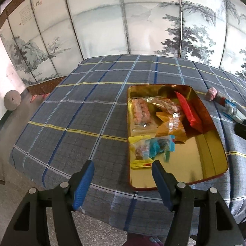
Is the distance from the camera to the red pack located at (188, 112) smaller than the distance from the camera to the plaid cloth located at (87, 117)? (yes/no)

Yes

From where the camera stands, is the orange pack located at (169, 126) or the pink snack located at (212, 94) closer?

orange pack

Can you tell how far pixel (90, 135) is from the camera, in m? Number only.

0.263

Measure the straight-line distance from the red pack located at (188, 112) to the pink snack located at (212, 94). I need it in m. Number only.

0.155

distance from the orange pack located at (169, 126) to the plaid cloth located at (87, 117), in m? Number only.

0.210

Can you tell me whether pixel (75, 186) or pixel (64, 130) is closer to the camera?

pixel (75, 186)

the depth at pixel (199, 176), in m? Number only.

0.170

